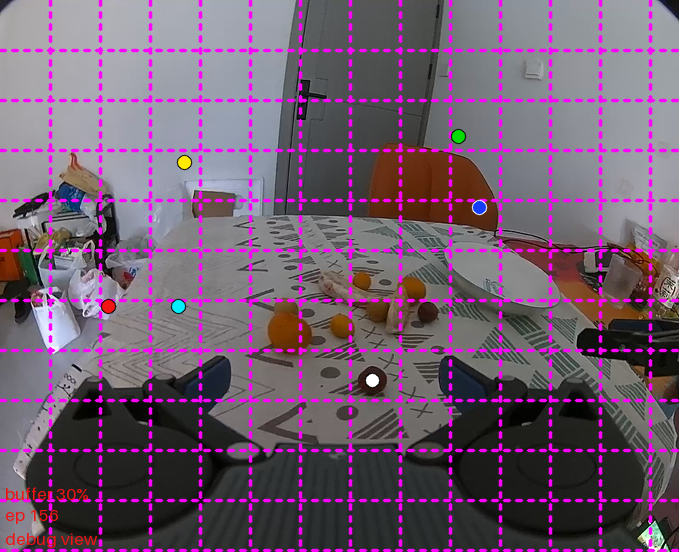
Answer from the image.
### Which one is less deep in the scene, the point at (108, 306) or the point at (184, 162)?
point at (108, 306)

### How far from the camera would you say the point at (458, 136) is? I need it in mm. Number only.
1447

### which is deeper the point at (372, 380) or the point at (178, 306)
point at (178, 306)

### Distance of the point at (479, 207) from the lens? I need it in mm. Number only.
940

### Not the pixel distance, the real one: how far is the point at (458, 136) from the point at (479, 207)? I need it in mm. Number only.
750

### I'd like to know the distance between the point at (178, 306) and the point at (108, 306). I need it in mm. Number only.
1227

